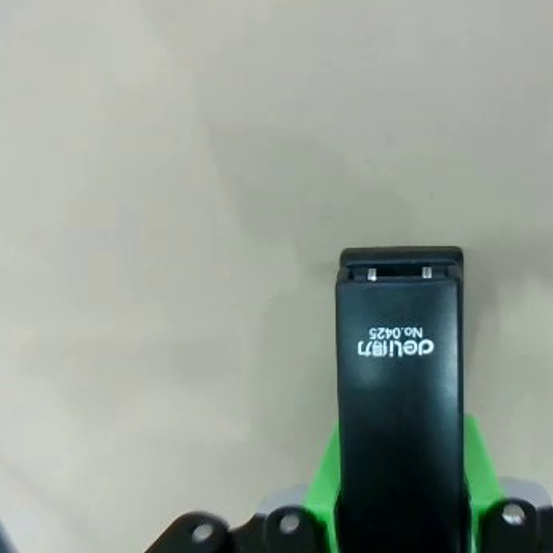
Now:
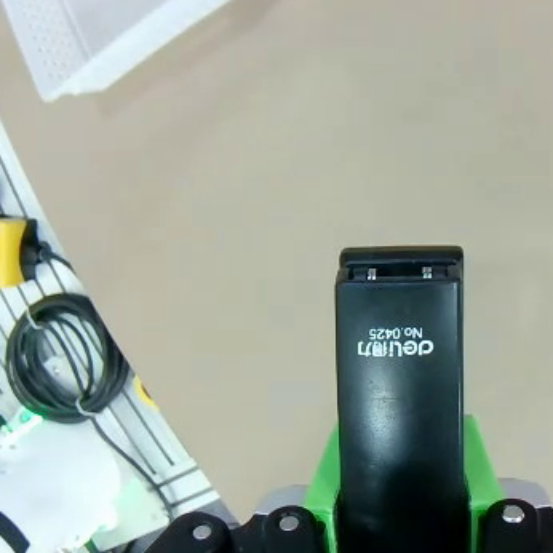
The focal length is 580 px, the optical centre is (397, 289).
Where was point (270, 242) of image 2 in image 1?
[73, 126]
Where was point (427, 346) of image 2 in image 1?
moved
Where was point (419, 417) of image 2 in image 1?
moved
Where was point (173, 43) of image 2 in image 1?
out of view
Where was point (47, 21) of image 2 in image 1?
out of view
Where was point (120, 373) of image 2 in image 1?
out of view
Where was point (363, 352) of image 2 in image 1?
moved
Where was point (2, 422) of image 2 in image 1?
out of view
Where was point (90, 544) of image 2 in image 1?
out of view
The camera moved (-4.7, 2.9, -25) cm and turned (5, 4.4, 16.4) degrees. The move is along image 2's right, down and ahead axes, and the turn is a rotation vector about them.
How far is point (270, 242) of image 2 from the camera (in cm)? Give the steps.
Match in image 1: (73, 126)
Lens distortion: too large to triangulate
Depth ≈ 42.6 cm
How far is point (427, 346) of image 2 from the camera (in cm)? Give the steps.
Match in image 1: it moved, so can't triangulate
Depth ≈ 11.5 cm
